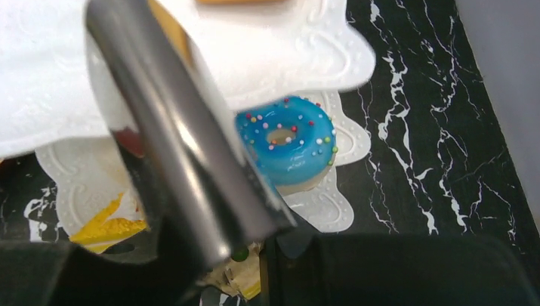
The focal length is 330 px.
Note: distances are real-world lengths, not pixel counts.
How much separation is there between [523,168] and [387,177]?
0.159 meters

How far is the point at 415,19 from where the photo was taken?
42.8 centimetres

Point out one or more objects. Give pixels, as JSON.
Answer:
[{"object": "shiny metal utensil", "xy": [173, 140]}, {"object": "blue sprinkled doughnut", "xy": [287, 140]}]

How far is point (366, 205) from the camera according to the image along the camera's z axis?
0.358 meters

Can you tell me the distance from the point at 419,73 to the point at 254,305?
0.328m

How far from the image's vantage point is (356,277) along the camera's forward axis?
0.032 m

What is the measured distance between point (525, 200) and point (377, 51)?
0.237 meters

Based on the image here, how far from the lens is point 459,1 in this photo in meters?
0.444

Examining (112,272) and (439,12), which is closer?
(112,272)

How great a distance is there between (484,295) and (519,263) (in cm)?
41.5

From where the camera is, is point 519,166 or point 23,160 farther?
point 519,166

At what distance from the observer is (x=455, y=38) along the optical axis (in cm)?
42.5

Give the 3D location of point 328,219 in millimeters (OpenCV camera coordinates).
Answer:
(62, 70, 350)

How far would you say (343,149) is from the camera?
1.218ft

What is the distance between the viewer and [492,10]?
0.419m

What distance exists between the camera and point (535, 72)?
372 millimetres

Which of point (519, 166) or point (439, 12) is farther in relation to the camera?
point (439, 12)

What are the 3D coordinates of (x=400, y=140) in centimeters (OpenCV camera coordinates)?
(14.9, -1.5, 38.2)
